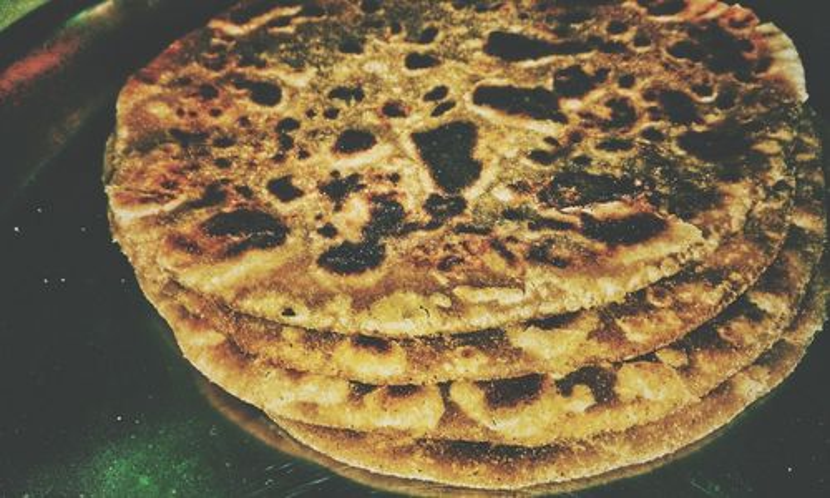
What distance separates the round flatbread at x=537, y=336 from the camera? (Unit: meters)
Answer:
That's 0.264 m.
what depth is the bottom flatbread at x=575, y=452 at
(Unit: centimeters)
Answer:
Looks like 26.5 cm.
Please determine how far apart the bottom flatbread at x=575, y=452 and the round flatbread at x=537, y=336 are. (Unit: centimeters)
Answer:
Looks like 3.1 cm.
